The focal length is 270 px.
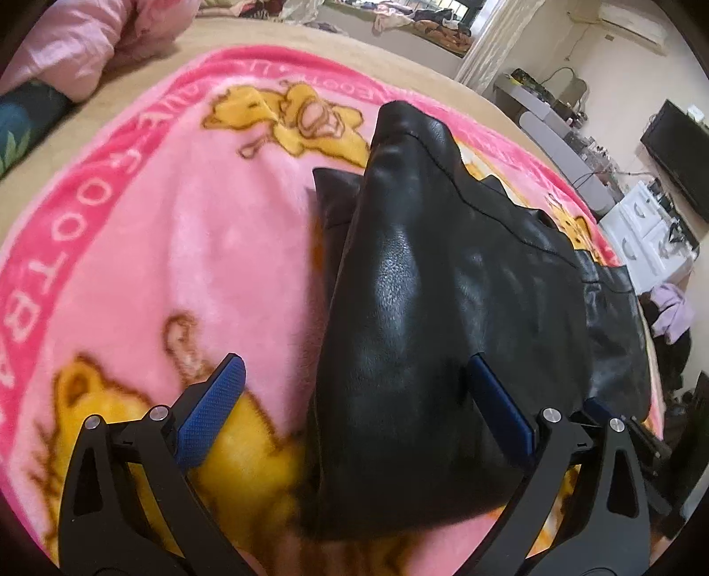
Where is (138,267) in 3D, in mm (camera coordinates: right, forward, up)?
(-123, 121, 9)

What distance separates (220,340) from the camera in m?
0.118

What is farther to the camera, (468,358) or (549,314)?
(549,314)

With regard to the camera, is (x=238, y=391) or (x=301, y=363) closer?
(x=238, y=391)

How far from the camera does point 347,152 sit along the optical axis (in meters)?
0.251

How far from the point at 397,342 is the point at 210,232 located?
0.128m

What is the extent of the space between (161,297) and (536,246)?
0.278 m

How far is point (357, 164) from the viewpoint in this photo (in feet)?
0.805

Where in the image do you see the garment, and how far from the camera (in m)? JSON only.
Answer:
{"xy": [421, 288], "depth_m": 0.117}

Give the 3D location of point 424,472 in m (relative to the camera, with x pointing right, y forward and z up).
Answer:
(0.028, 0.088, -0.077)

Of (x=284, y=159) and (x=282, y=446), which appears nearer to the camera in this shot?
(x=282, y=446)

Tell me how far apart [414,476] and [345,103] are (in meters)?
0.419

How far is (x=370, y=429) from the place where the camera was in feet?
0.287

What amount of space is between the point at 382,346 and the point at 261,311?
0.230 feet

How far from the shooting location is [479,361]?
0.101m

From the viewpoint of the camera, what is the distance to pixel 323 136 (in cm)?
25.3

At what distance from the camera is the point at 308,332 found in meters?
0.140

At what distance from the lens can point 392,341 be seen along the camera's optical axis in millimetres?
102
